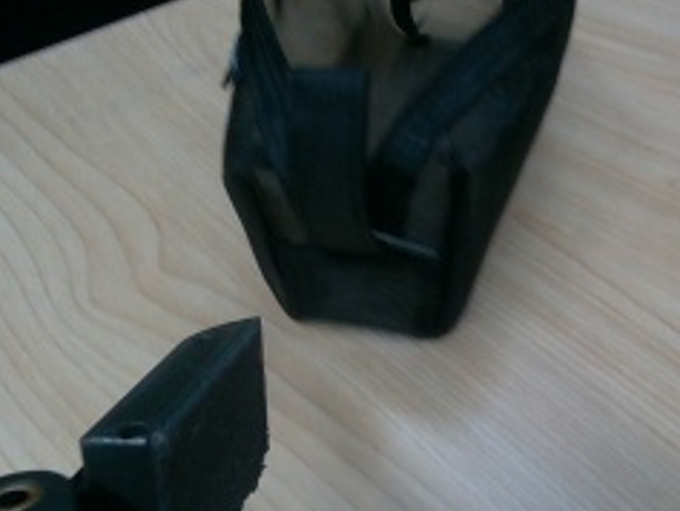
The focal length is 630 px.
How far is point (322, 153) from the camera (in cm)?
14.0
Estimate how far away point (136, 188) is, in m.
0.250
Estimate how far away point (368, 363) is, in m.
0.188
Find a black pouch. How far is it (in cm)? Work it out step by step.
Location: (385, 231)
Edges: (228, 143), (520, 164)
Span in the image = √((520 - 228)² + (164 - 143)²) = 293 px
True span ≈ 7.8 cm
Depth = focal length · true span / span in the image = 630 · 7.8 / 293 = 16.8 cm
